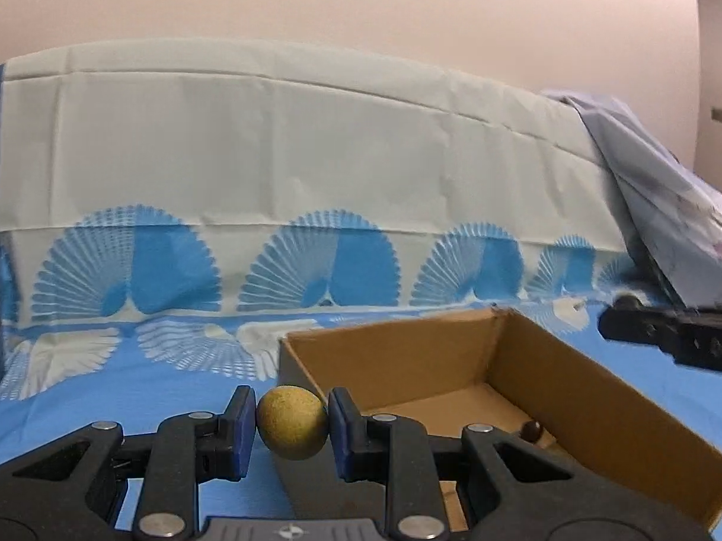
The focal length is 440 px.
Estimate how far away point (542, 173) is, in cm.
80.2
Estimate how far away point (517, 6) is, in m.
0.833
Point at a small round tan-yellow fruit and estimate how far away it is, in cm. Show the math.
Location: (293, 422)
Opposite edges: (292, 386), (292, 460)
Apparent span = 460 - 386 = 74 px
Actual span ≈ 2.4 cm
Depth = focal length · actual span / apparent span = 440 · 2.4 / 74 = 14.3 cm
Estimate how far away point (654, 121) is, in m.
1.132
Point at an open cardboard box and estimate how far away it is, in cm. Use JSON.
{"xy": [609, 405], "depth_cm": 34.6}
